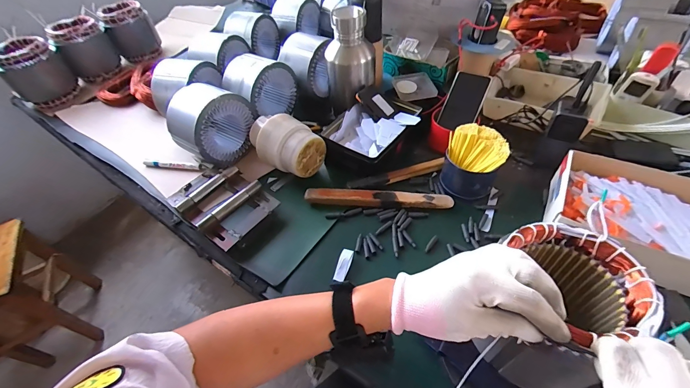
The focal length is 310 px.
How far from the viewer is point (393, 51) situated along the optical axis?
919 millimetres

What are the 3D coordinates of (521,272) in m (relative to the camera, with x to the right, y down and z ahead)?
(0.155, 0.069, 0.275)

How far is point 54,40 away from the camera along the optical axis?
3.160 ft

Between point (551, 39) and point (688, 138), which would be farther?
point (551, 39)

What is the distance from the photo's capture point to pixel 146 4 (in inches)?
59.39

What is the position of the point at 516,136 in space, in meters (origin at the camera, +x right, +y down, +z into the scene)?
(0.391, -0.132, 0.716)

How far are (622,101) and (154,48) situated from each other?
144.1 cm

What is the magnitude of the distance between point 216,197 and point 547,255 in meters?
0.569

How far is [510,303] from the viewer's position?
260 millimetres

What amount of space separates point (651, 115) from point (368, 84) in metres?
0.613

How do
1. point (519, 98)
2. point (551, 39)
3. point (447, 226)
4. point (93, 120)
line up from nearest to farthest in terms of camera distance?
point (447, 226), point (519, 98), point (93, 120), point (551, 39)

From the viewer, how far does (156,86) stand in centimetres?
76.2

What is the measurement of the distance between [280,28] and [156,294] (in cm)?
128.9

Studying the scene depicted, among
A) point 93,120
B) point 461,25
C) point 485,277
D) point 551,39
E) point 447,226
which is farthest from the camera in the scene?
point 551,39

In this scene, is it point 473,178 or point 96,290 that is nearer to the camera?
point 473,178

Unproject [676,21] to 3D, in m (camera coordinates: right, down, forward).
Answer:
(0.744, -0.387, 0.704)

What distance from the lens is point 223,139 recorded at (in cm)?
67.9

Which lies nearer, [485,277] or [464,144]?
[485,277]

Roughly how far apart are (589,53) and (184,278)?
184.2 centimetres

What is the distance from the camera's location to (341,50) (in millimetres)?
741

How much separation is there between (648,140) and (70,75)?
163.5cm

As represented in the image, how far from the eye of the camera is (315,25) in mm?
1092

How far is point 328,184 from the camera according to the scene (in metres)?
0.685
